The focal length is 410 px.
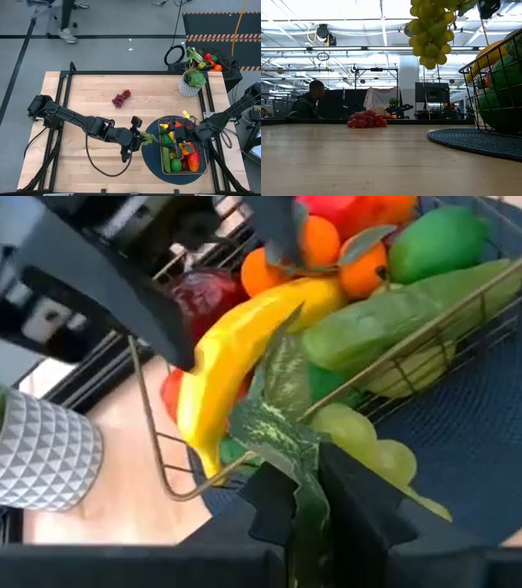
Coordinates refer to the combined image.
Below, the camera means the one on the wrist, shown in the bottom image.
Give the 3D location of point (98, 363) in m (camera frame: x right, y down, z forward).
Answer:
(-0.233, -0.040, 0.594)

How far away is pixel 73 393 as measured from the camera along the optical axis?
60.6 cm

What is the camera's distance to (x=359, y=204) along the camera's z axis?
319 mm

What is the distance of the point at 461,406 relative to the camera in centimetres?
30.9

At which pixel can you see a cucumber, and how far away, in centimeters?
(406,315), 22.9 centimeters

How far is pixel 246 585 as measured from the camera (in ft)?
0.12

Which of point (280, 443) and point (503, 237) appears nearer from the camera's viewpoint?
point (280, 443)

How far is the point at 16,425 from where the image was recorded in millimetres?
445

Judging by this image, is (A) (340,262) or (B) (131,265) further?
(A) (340,262)

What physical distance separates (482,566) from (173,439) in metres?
0.45

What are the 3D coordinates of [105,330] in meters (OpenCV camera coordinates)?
(-0.078, -0.031, 0.208)

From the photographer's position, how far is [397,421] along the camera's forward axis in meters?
0.33

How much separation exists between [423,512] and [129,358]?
0.53 m

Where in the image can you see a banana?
(227, 366)

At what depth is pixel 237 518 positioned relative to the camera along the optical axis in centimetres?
6.7

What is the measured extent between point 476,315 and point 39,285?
8.95 inches

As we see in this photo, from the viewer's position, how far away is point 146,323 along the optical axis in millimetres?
130

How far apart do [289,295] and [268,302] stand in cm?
1.7

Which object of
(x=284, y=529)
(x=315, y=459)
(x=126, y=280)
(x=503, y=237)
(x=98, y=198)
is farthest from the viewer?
(x=503, y=237)
